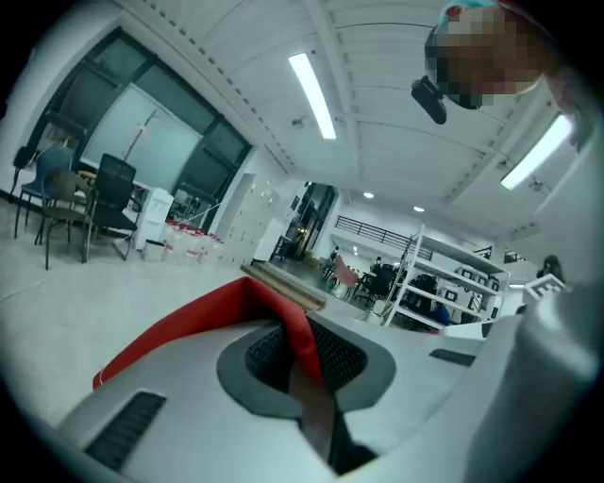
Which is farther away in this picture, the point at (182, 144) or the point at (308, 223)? The point at (308, 223).
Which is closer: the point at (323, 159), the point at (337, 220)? Looks like the point at (323, 159).
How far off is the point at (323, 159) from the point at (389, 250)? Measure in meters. Close to 4.73 meters.
